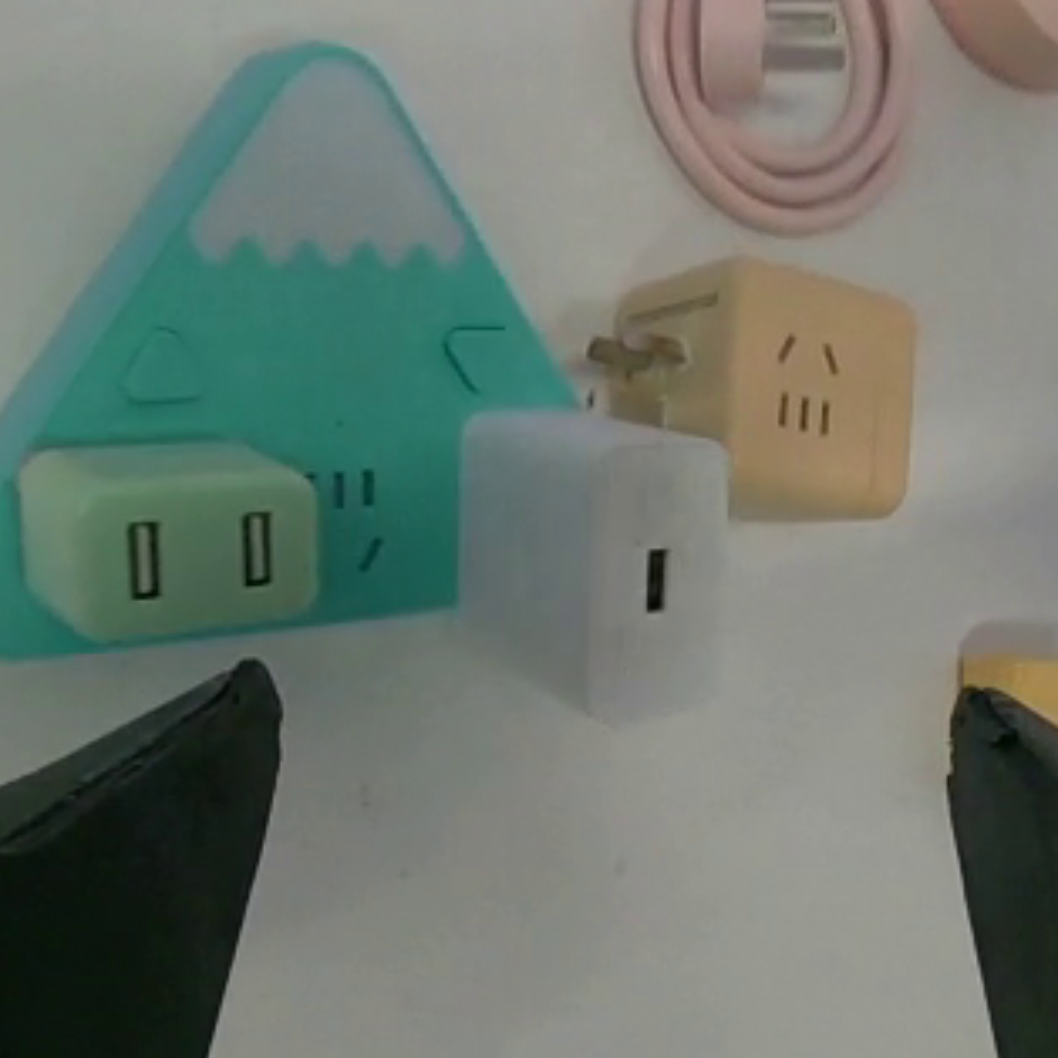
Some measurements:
1. Moving sideways at a steady speed, the tan plug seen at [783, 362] would exit the picture slowest by heading which way, left or right?
Left
2. Suppose a toss meant for the white charger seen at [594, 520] hit the tan plug instead. Did it go wide to the right or left of the target, as seen by the camera?
Right
3. If the teal triangular power strip slid sideways at a constant speed, which way, right or left, would get it out of the photo sooner?
Left
4. In a swap of the white charger and the teal triangular power strip, is the teal triangular power strip's trip across the image toward the right or left?
Right
